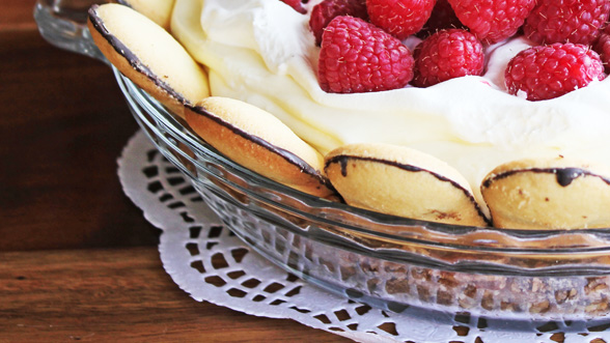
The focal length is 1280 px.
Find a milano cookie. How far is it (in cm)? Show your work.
Location: (401, 183)
Opposite edges: (325, 161), (487, 221)
Apparent size = √((487 − 325)² + (221 − 161)²) = 173 px
True size ≈ 3.9 cm
Depth = focal length × true size ÷ apparent size = 1280 × 3.9 ÷ 173 = 28.9 cm
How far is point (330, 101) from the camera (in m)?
0.33
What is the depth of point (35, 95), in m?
0.41
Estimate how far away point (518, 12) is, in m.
0.33
